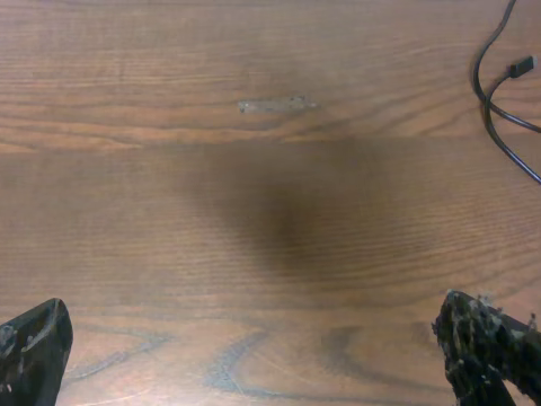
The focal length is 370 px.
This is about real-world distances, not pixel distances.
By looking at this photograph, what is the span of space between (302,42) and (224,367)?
351 millimetres

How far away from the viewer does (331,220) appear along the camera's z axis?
348 millimetres

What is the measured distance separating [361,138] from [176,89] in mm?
202

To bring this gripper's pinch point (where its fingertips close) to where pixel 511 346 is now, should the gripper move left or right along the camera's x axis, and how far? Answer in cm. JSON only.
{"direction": "right", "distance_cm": 5.2}

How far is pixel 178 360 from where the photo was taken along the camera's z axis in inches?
11.57

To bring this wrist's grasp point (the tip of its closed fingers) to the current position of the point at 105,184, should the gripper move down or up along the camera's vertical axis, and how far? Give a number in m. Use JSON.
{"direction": "up", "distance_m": 0.052}

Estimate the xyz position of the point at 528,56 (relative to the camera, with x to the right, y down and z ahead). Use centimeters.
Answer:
(29.7, -16.9, 44.0)

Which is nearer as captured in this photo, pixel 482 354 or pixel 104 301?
pixel 482 354

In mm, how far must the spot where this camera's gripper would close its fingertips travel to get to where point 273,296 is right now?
229

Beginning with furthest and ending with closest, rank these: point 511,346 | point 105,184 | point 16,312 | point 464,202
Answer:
point 464,202 > point 105,184 > point 16,312 > point 511,346

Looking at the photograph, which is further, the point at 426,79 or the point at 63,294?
the point at 426,79

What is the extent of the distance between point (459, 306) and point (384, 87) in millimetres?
362

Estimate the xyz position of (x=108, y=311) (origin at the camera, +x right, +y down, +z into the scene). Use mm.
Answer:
(-138, 93, 302)

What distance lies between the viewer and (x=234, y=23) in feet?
1.401

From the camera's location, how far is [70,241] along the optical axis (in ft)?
1.048

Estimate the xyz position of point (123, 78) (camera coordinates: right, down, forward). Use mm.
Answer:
(-161, -136, 387)

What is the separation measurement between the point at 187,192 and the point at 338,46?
0.802 ft

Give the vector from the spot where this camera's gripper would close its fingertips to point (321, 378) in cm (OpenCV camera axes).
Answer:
(4.8, 10.7, 20.4)

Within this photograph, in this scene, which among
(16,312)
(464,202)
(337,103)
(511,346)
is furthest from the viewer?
(337,103)

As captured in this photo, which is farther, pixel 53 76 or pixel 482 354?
pixel 53 76

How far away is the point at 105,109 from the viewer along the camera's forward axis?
371mm

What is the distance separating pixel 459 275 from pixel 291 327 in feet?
0.522

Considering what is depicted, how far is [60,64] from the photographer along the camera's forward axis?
38.7cm

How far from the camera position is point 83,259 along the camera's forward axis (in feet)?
1.033

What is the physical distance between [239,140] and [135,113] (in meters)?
0.113

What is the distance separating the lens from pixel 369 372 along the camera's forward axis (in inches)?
11.95

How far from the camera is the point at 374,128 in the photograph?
1.274 ft
